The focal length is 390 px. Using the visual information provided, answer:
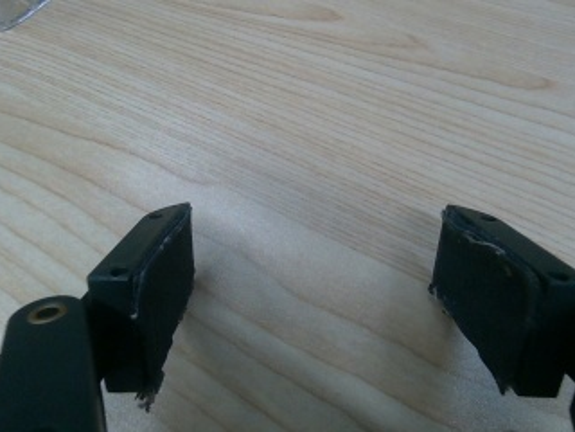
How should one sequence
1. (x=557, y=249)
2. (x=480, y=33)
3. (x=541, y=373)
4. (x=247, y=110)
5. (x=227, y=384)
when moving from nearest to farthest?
(x=541, y=373) → (x=227, y=384) → (x=557, y=249) → (x=247, y=110) → (x=480, y=33)

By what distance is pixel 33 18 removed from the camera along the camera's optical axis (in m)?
0.158

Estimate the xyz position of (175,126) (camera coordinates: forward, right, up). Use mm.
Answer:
(131, -38, 30)

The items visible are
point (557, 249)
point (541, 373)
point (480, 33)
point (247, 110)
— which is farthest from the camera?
point (480, 33)

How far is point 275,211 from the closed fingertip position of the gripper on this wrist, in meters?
0.012

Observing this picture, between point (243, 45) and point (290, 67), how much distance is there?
0.022 meters

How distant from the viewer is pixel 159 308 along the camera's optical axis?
7.1 cm

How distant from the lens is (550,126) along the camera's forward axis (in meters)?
0.136

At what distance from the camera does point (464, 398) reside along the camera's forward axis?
0.307 ft

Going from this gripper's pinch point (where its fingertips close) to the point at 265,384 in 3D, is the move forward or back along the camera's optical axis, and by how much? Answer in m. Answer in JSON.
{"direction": "back", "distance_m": 0.019}

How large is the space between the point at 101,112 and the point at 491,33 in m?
0.154

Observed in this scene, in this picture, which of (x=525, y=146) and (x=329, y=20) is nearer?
(x=525, y=146)

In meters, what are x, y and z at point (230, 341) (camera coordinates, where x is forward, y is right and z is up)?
(0.098, -0.014, -0.032)

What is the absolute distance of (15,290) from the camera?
0.335 feet

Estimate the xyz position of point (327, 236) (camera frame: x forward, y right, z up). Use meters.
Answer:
(0.113, 0.012, -0.006)

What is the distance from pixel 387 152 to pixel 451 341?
6.1cm

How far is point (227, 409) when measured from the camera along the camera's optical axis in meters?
0.090

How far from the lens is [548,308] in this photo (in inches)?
2.47

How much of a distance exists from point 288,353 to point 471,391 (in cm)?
4.5

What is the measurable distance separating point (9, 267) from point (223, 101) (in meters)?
0.084

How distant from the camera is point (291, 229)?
4.48 inches

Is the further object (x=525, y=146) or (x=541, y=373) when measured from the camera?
(x=525, y=146)

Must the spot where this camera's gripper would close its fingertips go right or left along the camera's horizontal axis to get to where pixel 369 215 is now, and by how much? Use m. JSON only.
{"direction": "right", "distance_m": 0.019}

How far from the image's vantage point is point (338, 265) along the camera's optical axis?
0.357ft

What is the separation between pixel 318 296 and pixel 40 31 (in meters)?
0.154

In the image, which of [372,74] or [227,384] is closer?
[227,384]

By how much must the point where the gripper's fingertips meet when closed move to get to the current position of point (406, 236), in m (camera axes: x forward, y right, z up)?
(0.001, 0.029, 0.000)
